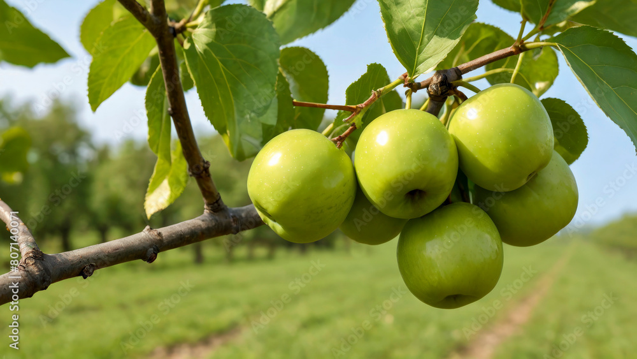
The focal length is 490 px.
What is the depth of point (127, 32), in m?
0.378
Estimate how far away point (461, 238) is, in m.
0.296
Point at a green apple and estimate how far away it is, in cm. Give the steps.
Position in the image: (301, 185)
Edge pixels: (286, 132), (318, 239)
Apparent span = √((318 − 286)² + (239 − 132)²) = 112 px
Actual span ≈ 6.6 cm
Depth = focal length × actual span / apparent span = 490 × 6.6 / 112 = 28.9 cm
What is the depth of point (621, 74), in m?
0.288
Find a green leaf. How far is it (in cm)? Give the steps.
Position in the image: (235, 74)
Edge pixels: (227, 6), (245, 157)
Apparent span = √((245 − 227)² + (157 − 6)²) = 152 px
Actual span ≈ 10.0 cm
Depth = focal length × actual span / apparent span = 490 × 10.0 / 152 = 32.2 cm
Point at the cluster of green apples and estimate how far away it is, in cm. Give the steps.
Position in the image: (423, 189)
Edge pixels: (250, 194), (576, 186)
Apparent span = √((576 − 250)² + (194 − 186)²) = 326 px
Actual span ≈ 19.6 cm
Depth = focal length × actual span / apparent span = 490 × 19.6 / 326 = 29.5 cm
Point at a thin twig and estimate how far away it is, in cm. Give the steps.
Position in the image: (325, 106)
Edge pixels: (292, 102), (357, 109)
Apparent span = √((357 − 292)² + (109 − 102)²) = 65 px
Actual span ≈ 4.1 cm
Depth = focal length × actual span / apparent span = 490 × 4.1 / 65 = 30.9 cm
